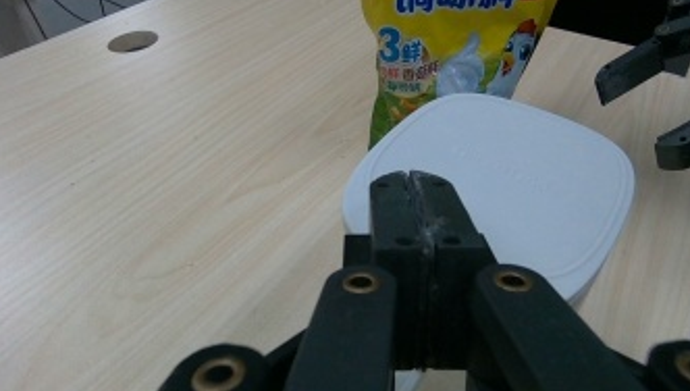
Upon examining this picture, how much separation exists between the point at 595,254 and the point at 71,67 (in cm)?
47.4

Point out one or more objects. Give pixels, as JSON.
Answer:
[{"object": "lid", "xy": [497, 181]}]

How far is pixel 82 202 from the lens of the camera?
30.0 centimetres

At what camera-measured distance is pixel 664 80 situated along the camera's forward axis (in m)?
0.37

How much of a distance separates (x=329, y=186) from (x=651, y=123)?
0.830 ft

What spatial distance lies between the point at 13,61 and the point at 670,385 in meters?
0.55

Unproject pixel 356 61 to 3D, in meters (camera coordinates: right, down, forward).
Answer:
(0.011, -0.126, 0.419)

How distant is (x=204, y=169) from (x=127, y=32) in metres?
0.26

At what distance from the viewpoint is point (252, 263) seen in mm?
259

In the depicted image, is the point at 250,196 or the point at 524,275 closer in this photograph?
the point at 524,275

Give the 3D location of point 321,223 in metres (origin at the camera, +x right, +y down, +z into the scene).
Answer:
(-0.014, 0.017, 0.277)

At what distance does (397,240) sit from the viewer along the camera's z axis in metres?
0.08

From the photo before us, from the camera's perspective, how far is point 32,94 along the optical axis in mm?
399

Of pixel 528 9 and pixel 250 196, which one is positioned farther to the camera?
pixel 250 196

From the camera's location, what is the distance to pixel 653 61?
0.839 ft

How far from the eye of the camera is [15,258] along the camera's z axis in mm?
270

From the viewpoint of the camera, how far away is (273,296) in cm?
24.3

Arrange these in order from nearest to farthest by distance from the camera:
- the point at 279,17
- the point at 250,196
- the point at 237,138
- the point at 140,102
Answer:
the point at 250,196 < the point at 237,138 < the point at 140,102 < the point at 279,17
